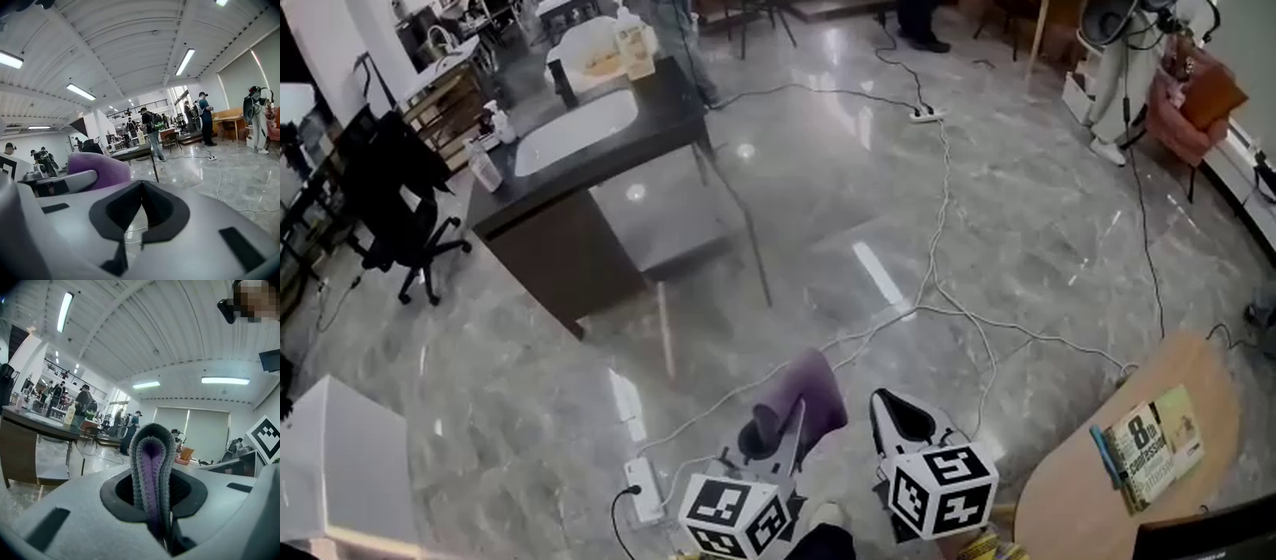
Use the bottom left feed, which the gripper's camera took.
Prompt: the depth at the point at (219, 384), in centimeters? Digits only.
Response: 173.1

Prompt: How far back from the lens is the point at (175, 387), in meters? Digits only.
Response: 2.886

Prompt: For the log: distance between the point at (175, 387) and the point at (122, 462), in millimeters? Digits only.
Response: 3150

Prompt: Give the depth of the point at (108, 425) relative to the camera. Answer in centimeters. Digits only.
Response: 472.0

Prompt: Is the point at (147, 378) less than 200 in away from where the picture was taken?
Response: yes

